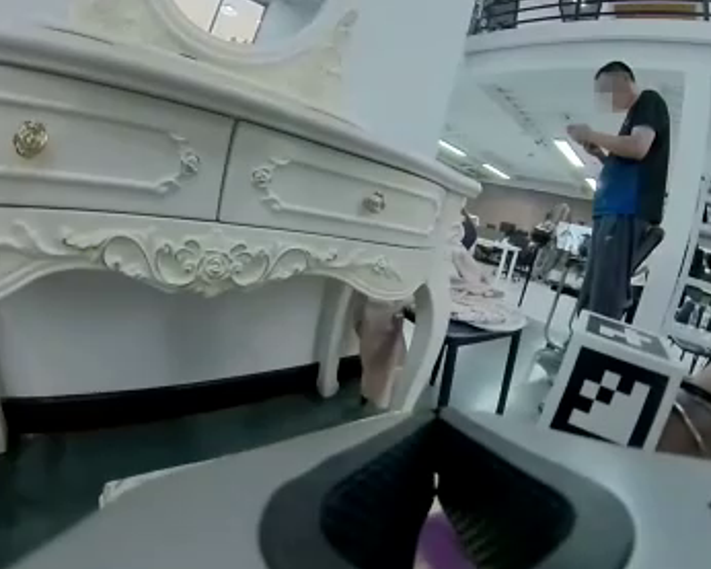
### Which of the spot at (x=426, y=3) or the spot at (x=648, y=85) is the shorter distance from the camera?
the spot at (x=426, y=3)

### What's the distance from my viewpoint to the spot at (x=249, y=319)?
approx. 890mm

### Between the spot at (x=257, y=70) and the spot at (x=438, y=13), which is nearer the lens?
the spot at (x=257, y=70)

### Please report the distance between the lens and the spot at (x=208, y=280).
approx. 366mm

### Estimate depth: the spot at (x=216, y=101).
approx. 297mm

